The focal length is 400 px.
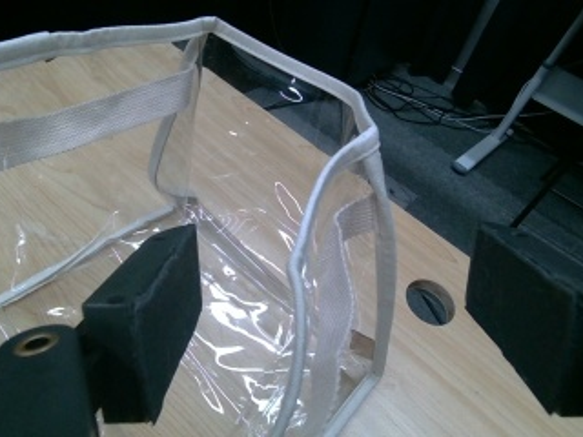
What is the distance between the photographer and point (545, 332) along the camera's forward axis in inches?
2.73

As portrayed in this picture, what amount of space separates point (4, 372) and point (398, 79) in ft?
6.80

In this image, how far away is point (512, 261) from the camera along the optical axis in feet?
0.26

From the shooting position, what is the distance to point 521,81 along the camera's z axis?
66.80 inches

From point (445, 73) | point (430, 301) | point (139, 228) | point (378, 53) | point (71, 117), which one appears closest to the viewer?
point (71, 117)

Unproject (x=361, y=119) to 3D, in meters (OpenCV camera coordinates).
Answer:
(0.037, -0.052, 0.205)

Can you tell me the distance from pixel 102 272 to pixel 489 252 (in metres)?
0.32

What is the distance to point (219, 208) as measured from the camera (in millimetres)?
396

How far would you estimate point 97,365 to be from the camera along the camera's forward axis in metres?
0.06

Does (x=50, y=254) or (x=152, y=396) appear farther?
(x=50, y=254)

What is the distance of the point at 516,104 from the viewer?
1581 mm

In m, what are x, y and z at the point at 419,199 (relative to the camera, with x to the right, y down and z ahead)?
(0.461, -0.069, 1.407)

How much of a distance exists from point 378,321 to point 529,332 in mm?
184

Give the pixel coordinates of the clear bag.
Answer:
(281, 210)

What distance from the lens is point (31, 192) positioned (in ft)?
1.22

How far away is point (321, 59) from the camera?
61.40 inches

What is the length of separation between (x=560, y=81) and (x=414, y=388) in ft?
5.40

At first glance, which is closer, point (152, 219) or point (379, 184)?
point (379, 184)
